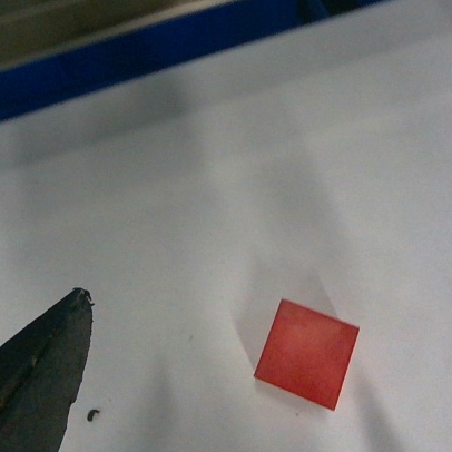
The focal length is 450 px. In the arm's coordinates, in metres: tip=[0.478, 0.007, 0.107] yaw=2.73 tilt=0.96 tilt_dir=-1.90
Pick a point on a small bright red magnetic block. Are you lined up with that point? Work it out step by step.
Small bright red magnetic block: pixel (306, 354)
Spot straight below the gripper: (281, 353)
Gap right in the picture ≈ 0.011 m
Gap up in the picture ≈ 0.000 m
Picture right, in the arm's axes = (cos(yaw), sin(yaw)) = (cos(2.73), sin(2.73)) = (-0.916, 0.400)
Picture up, in the arm's axes = (-sin(yaw), cos(yaw)) = (-0.400, -0.916)
Move = gap right × picture right + gap up × picture up = 0.011 × (-0.916, 0.400) + 0.000 × (-0.400, -0.916) = (-0.010, 0.004) m
Goal = tip + move = (0.478, 0.007) + (-0.010, 0.004) = (0.468, 0.011) m
Length of the move = √((-0.010)² + 0.004²) = 0.011 m
Lined up (within 0.02 m)? 0.011 < 0.02, so yes
